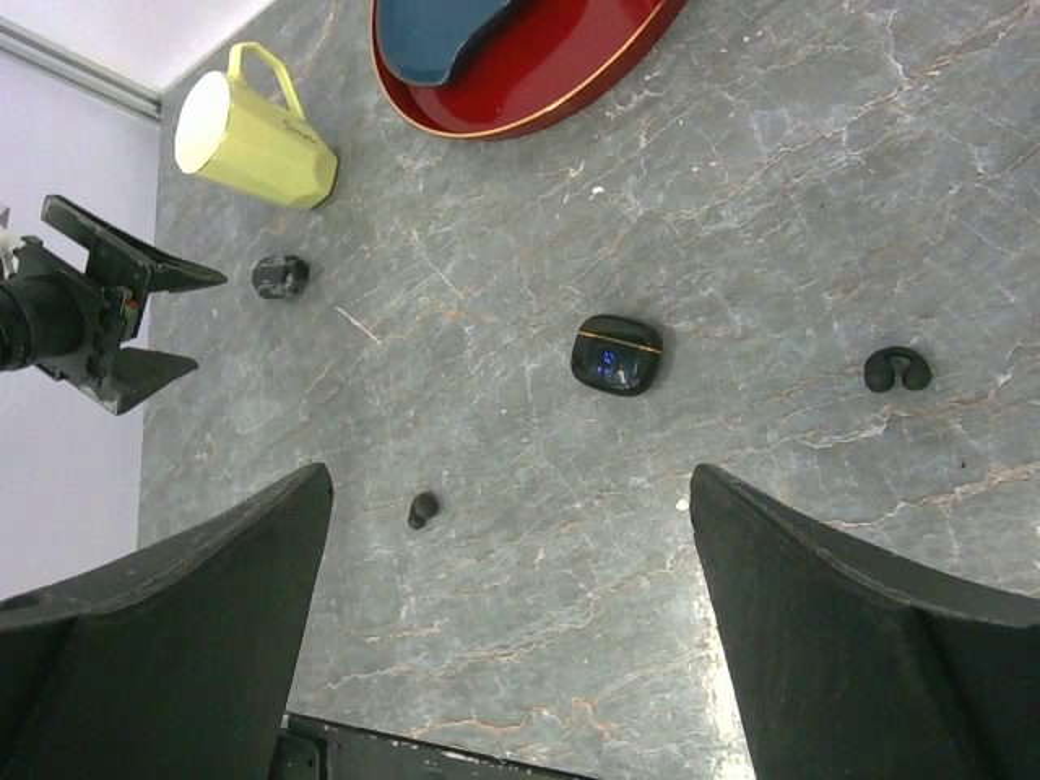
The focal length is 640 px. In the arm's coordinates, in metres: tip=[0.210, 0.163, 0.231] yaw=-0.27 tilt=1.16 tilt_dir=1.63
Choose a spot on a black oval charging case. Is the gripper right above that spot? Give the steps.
Black oval charging case: at (615, 358)
Spot straight below the gripper: (769, 492)
Gap right in the picture ~ -0.072 m
Gap up in the picture ~ 0.076 m
Picture right, in the arm's axes = (cos(yaw), sin(yaw)) = (cos(-0.27), sin(-0.27)) = (0.964, -0.267)
Picture up, in the arm's axes = (-sin(yaw), cos(yaw)) = (0.267, 0.964)
Move = gap right * picture right + gap up * picture up = -0.072 * (0.964, -0.267) + 0.076 * (0.267, 0.964) = (-0.049, 0.092) m
New position = tip + move = (0.210, 0.163) + (-0.049, 0.092) = (0.161, 0.255) m
Length of the move = sqrt((-0.049)**2 + 0.092**2) = 0.104 m
Lined up (within 0.02 m)? 0.104 >= 0.02, so no
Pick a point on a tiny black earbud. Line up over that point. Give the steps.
Tiny black earbud: at (879, 369)
Spot straight below the gripper: (769, 492)
Gap right in the picture ~ 0.057 m
Gap up in the picture ~ 0.054 m
Picture right, in the arm's axes = (cos(yaw), sin(yaw)) = (cos(-0.27), sin(-0.27)) = (0.964, -0.267)
Picture up, in the arm's axes = (-sin(yaw), cos(yaw)) = (0.267, 0.964)
Move = gap right * picture right + gap up * picture up = 0.057 * (0.964, -0.267) + 0.054 * (0.267, 0.964) = (0.069, 0.037) m
New position = tip + move = (0.210, 0.163) + (0.069, 0.037) = (0.279, 0.200) m
Length of the move = sqrt(0.069**2 + 0.037**2) = 0.078 m
Lined up before moving (within 0.02 m)? 0.078 >= 0.02, so no
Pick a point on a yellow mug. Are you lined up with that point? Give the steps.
Yellow mug: at (251, 145)
Spot straight below the gripper: (769, 492)
Gap right in the picture ~ -0.337 m
Gap up in the picture ~ 0.271 m
Picture right, in the arm's axes = (cos(yaw), sin(yaw)) = (cos(-0.27), sin(-0.27)) = (0.964, -0.267)
Picture up, in the arm's axes = (-sin(yaw), cos(yaw)) = (0.267, 0.964)
Move = gap right * picture right + gap up * picture up = -0.337 * (0.964, -0.267) + 0.271 * (0.267, 0.964) = (-0.253, 0.351) m
New position = tip + move = (0.210, 0.163) + (-0.253, 0.351) = (-0.043, 0.514) m
Length of the move = sqrt((-0.253)**2 + 0.351**2) = 0.433 m
Lined up (within 0.02 m)? 0.433 >= 0.02, so no
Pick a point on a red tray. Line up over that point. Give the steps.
Red tray: at (561, 52)
Spot straight below the gripper: (769, 492)
Gap right in the picture ~ -0.109 m
Gap up in the picture ~ 0.298 m
Picture right, in the arm's axes = (cos(yaw), sin(yaw)) = (cos(-0.27), sin(-0.27)) = (0.964, -0.267)
Picture up, in the arm's axes = (-sin(yaw), cos(yaw)) = (0.267, 0.964)
Move = gap right * picture right + gap up * picture up = -0.109 * (0.964, -0.267) + 0.298 * (0.267, 0.964) = (-0.026, 0.316) m
New position = tip + move = (0.210, 0.163) + (-0.026, 0.316) = (0.184, 0.479) m
Length of the move = sqrt((-0.026)**2 + 0.316**2) = 0.317 m
Lined up before moving (within 0.02 m)? 0.317 >= 0.02, so no
